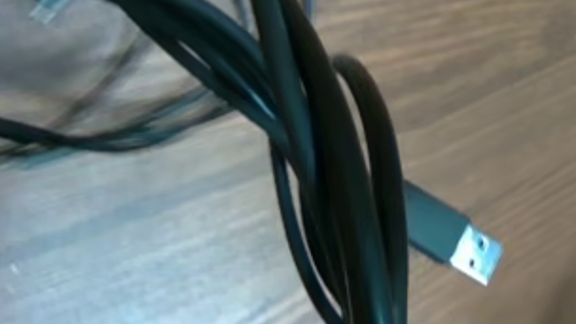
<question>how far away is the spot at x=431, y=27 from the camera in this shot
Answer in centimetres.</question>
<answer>38.8</answer>
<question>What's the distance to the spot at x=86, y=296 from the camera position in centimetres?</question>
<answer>34.8</answer>
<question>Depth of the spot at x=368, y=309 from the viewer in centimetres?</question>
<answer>7.8</answer>
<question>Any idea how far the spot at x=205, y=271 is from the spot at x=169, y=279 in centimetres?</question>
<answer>2.1</answer>
